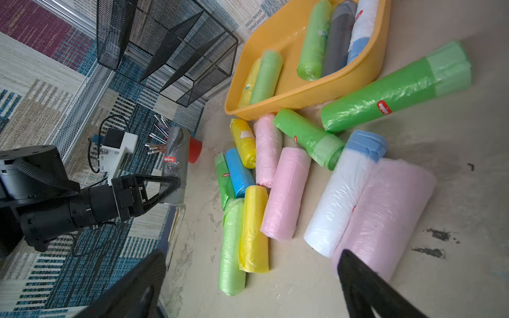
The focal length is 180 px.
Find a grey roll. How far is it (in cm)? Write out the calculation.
Position in the image: (176, 154)
Opposite edges: (163, 165), (187, 167)
Apparent size = √((187 − 163)² + (167 − 165)²) = 24 px
Actual size ≈ 4.5 cm
Depth = focal length × actual size ÷ apparent size = 180 × 4.5 ÷ 24 = 33.8 cm
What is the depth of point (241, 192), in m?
0.369
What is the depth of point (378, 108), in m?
0.227
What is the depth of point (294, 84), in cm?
40.3
